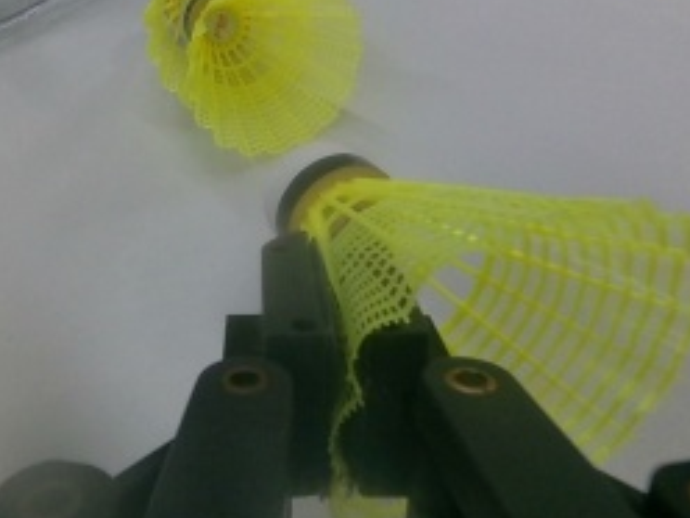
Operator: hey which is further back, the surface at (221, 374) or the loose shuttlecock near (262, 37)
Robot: the loose shuttlecock near (262, 37)
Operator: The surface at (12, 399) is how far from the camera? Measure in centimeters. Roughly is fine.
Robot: ~17 centimeters
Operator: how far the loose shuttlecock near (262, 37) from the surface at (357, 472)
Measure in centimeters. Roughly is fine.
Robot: ~19 centimeters
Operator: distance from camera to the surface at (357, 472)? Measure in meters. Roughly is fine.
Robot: ~0.08 meters
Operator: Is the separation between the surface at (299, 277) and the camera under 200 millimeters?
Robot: yes
